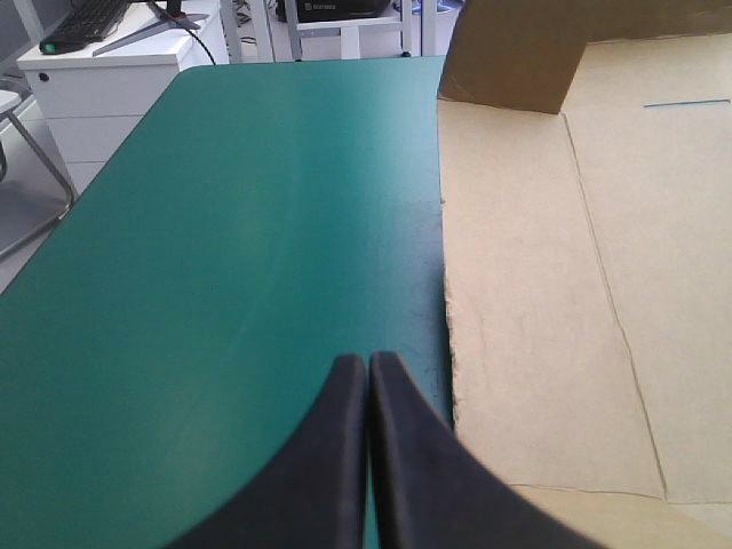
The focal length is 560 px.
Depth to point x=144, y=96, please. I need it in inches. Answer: 55.2
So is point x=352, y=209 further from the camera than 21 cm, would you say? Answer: Yes.
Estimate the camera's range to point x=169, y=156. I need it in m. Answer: 0.542
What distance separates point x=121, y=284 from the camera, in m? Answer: 0.404
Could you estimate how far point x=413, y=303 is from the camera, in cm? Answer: 37.2
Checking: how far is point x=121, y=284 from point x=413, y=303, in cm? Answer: 20.7
